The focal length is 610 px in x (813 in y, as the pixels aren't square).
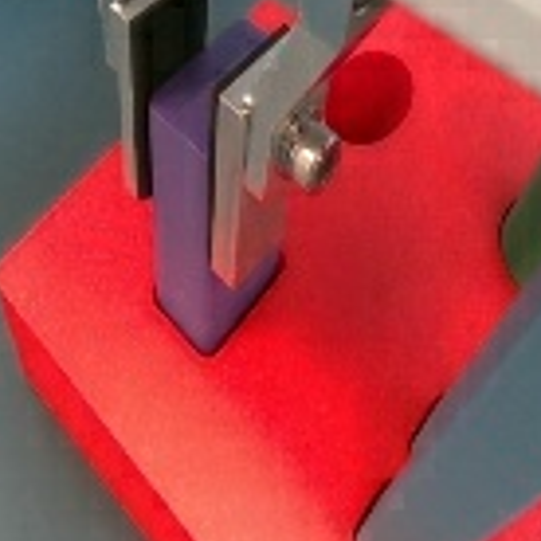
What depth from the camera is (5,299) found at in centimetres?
16.5

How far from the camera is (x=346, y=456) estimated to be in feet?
0.52

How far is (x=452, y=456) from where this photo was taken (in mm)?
106

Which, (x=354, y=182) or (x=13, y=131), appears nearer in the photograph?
(x=354, y=182)

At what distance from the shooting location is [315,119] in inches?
4.74

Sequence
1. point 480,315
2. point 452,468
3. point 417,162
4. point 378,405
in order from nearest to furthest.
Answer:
point 452,468, point 378,405, point 480,315, point 417,162

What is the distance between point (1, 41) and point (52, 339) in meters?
0.16

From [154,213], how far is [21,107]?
13.2 cm

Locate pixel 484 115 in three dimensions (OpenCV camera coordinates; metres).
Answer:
(0.073, -0.040, 0.228)

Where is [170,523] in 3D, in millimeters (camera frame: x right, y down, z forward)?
(-26, 49, 153)

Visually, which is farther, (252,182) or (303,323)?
(303,323)

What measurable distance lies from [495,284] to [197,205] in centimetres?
10.2

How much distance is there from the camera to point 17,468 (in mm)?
190

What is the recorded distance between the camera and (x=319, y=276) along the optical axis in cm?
18.9

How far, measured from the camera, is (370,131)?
257 mm

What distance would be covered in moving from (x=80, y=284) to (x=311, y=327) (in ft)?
0.22

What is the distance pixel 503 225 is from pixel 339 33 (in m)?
0.12

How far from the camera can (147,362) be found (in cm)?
16.1

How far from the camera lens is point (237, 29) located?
15.3 cm

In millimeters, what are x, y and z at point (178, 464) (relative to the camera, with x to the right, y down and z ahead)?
(-23, 36, 150)

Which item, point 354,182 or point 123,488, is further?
point 354,182

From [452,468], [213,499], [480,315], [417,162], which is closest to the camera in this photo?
[452,468]

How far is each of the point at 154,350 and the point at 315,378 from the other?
0.04 metres
